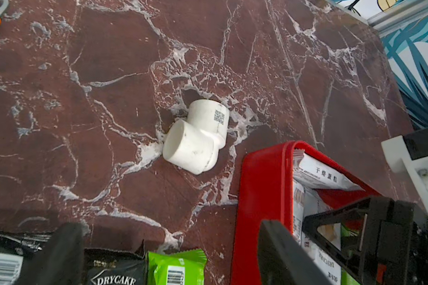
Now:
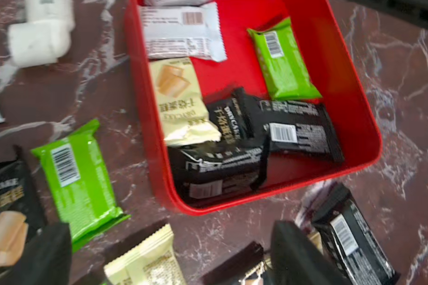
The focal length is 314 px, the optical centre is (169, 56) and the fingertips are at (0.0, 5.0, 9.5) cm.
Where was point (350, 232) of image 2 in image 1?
out of view
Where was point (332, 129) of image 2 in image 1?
out of view
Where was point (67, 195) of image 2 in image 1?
out of view
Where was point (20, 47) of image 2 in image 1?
[186, 147]
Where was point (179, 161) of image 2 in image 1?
out of view
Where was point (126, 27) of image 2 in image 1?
[243, 171]
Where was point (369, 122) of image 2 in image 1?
out of view
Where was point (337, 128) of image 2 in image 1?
out of view
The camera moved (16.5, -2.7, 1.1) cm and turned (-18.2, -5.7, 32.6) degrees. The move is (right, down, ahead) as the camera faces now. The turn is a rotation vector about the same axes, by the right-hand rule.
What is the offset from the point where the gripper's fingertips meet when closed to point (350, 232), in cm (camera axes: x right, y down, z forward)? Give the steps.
Match in image 1: out of view, so can't triangulate
Depth by eye ≈ 26.9 cm
Right of the camera ≈ 15.6 cm
Down from the camera ≈ 14.1 cm
Offset = (right, down, depth) - fingertips = (15.6, 14.1, 26.9) - (0.0, 5.0, 9.5) = (15.6, 9.1, 17.4) cm
Between the fingers? no
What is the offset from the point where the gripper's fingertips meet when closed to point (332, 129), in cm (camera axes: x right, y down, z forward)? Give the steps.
Match in image 1: out of view, so can't triangulate
Depth by eye ≈ 29.9 cm
Right of the camera ≈ 15.6 cm
Down from the camera ≈ 6.5 cm
Offset = (right, down, depth) - fingertips = (15.6, 6.5, 29.9) - (0.0, 5.0, 9.5) = (15.6, 1.5, 20.4) cm
Between the fingers? no
